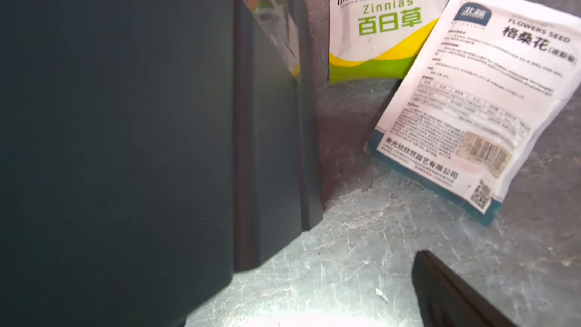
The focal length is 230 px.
1. please estimate depth for the white bag at (x=492, y=92)
[A] 470 mm
[B] 183 mm
[C] 293 mm
[D] 753 mm
[B] 183 mm
2. Longest visible extent of the white bag at (x=492, y=92)?
[A] 298 mm
[B] 97 mm
[C] 170 mm
[C] 170 mm
